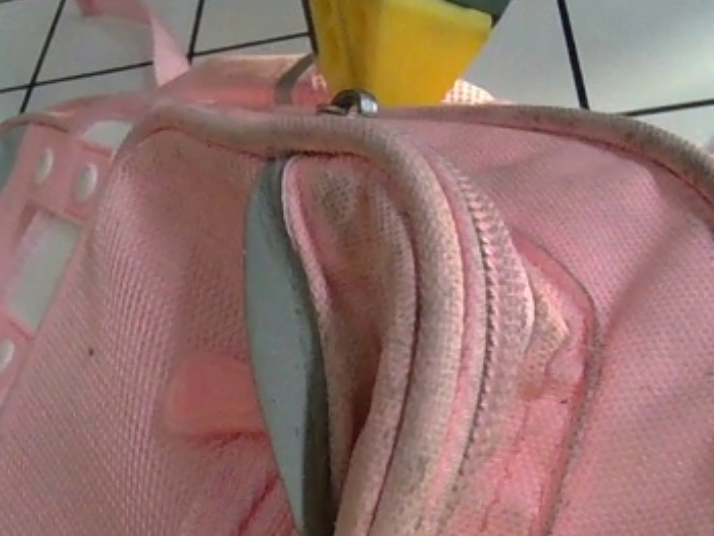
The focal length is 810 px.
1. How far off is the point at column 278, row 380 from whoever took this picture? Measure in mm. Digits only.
100
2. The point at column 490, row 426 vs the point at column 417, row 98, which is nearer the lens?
point at column 490, row 426
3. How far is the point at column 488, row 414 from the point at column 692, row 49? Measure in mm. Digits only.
345
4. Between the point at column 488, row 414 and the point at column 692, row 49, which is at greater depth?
point at column 692, row 49
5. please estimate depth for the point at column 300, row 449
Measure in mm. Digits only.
92
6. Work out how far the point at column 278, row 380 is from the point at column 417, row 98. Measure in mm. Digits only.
141
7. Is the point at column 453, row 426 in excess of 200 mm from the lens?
no
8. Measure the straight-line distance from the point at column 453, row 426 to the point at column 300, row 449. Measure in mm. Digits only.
20
